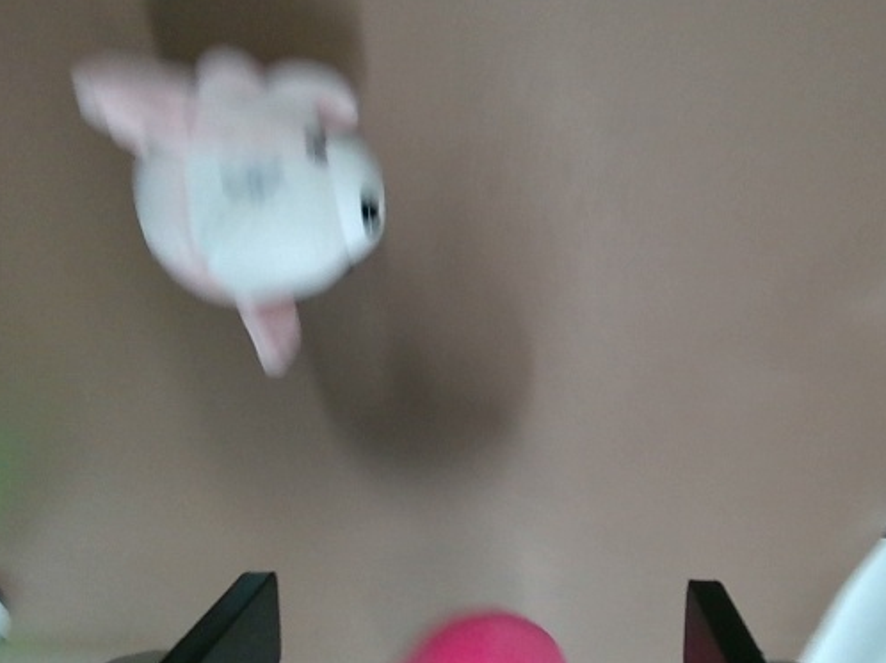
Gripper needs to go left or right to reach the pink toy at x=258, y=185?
Left
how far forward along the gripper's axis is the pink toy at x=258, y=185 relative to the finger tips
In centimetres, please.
19.6 cm
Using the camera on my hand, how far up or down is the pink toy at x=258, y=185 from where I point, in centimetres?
Up 13.5 cm
